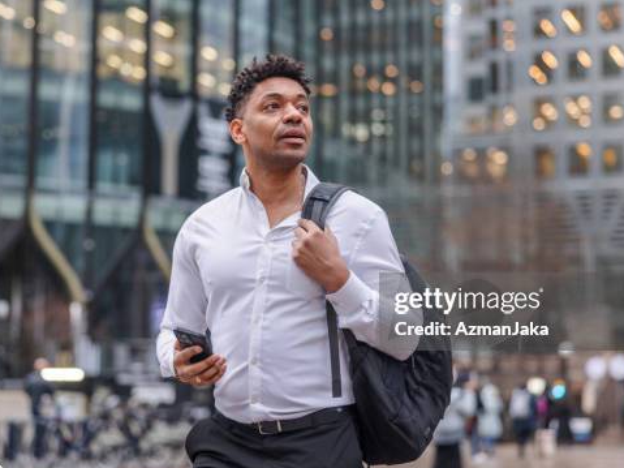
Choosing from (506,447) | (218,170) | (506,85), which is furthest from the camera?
(218,170)

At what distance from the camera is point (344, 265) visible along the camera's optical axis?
2.97 meters

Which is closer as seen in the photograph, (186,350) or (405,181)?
(186,350)

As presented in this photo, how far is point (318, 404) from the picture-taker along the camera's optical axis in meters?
3.05

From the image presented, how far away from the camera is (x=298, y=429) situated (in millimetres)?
3043

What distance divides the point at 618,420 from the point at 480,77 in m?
14.2

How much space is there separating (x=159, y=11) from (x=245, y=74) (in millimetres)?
38486

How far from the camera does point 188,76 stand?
4038 centimetres

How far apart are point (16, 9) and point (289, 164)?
3697cm

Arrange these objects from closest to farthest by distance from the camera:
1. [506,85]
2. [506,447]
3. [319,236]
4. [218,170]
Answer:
[319,236]
[506,85]
[506,447]
[218,170]

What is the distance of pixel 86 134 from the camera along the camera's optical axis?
39.0m

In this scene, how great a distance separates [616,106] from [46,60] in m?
30.0

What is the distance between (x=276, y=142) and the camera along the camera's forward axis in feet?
10.4

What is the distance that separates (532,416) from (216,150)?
1400 cm

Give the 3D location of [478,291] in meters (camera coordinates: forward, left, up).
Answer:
(3.82, -0.51, -0.17)

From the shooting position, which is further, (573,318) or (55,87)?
(55,87)

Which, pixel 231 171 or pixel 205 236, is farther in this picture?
pixel 231 171

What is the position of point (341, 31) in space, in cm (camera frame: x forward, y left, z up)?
(3976, -95, 639)

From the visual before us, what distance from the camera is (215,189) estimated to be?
120ft

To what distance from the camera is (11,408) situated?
1148 inches

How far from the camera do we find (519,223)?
1774cm

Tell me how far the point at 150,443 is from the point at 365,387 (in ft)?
54.3

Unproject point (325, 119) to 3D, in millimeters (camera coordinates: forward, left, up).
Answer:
(39409, -408, 3592)
